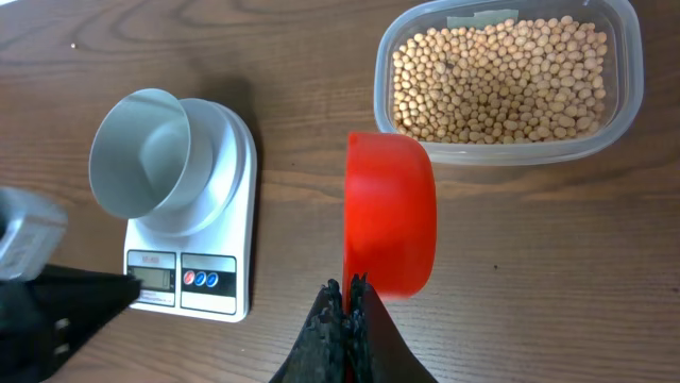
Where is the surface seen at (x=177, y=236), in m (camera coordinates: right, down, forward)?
(-0.160, 0.048, 0.347)

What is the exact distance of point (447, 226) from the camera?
28.8 cm

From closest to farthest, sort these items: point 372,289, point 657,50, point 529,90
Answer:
1. point 372,289
2. point 529,90
3. point 657,50

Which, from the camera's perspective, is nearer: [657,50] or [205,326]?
[657,50]

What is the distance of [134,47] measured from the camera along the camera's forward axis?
0.457 m

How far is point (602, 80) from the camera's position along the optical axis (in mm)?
218

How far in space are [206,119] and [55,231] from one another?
0.170 m

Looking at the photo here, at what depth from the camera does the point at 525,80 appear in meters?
0.241

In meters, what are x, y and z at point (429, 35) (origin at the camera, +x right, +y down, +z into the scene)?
(0.071, -0.116, 0.260)

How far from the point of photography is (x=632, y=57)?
0.204 m

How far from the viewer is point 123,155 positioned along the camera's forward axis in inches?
13.63

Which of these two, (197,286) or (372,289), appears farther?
(197,286)

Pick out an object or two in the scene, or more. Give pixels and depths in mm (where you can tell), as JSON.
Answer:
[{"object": "red scoop", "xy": [390, 213]}, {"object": "tub", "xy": [629, 96], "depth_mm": 201}, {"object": "bowl", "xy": [143, 154], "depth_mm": 357}, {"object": "beans", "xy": [499, 79], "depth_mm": 249}]

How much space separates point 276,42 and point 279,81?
0.048 meters

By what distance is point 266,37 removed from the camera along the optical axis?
385 millimetres

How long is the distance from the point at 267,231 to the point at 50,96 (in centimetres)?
42.3

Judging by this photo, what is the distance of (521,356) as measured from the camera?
0.255 metres

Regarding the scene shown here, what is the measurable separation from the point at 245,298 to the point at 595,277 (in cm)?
28.6
